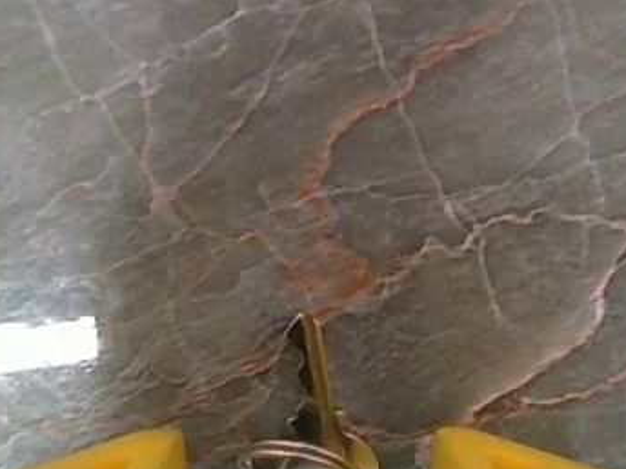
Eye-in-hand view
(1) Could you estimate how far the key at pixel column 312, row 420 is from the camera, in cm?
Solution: Depth: 9cm.
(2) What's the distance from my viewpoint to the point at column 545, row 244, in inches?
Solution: The depth is 3in.
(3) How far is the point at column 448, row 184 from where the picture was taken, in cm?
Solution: 8cm from the camera.
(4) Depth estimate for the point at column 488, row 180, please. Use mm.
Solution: Its depth is about 83mm.
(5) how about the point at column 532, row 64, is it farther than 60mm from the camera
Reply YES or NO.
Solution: YES
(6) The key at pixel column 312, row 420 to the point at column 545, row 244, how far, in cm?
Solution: It's about 4cm.
